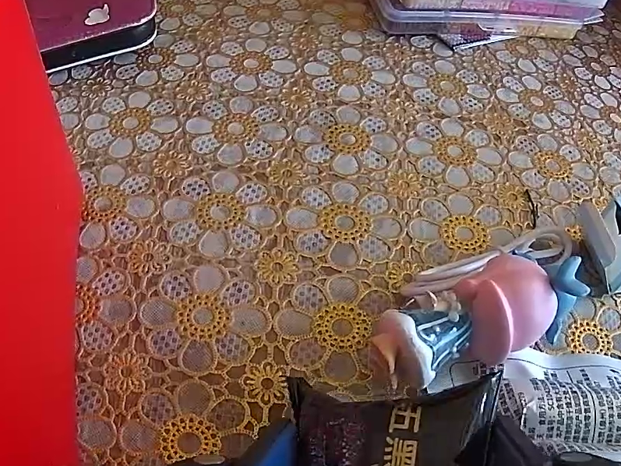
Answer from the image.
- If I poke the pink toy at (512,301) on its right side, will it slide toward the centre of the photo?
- yes
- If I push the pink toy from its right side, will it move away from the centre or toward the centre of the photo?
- toward the centre
